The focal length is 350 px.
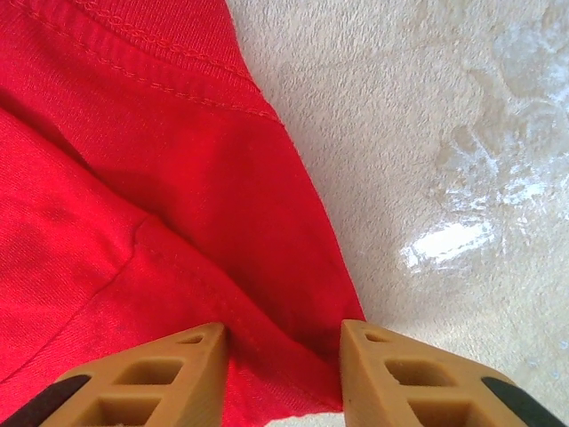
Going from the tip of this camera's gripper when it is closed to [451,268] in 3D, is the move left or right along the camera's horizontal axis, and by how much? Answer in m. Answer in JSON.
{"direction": "right", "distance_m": 0.044}

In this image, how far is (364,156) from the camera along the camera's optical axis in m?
0.085

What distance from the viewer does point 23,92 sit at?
0.080 meters

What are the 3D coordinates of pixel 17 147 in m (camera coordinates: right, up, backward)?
(-0.062, 0.015, -0.082)

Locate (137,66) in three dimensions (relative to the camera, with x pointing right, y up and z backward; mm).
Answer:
(-32, 32, -77)

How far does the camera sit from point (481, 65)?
7.8 cm

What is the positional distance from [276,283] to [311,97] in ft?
0.151

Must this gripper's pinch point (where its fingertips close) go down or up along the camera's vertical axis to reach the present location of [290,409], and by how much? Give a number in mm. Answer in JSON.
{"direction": "down", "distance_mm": 19}

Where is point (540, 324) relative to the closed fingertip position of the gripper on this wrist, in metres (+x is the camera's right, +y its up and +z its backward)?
(0.070, 0.003, -0.001)

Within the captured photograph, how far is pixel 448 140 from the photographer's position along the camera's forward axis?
0.083 m

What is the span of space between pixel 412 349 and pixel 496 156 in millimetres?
49

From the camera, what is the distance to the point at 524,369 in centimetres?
9.9

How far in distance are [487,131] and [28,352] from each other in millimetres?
133

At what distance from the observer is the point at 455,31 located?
0.076m

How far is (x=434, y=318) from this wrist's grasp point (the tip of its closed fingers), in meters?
0.042

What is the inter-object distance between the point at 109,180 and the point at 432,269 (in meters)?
0.085

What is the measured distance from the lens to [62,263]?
0.293 feet

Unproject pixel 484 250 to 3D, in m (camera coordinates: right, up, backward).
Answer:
(0.052, -0.010, -0.090)

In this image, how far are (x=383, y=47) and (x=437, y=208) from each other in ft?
0.134

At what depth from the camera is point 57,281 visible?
90 millimetres

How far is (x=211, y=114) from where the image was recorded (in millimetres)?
78

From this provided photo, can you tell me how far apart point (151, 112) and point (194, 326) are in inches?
2.09
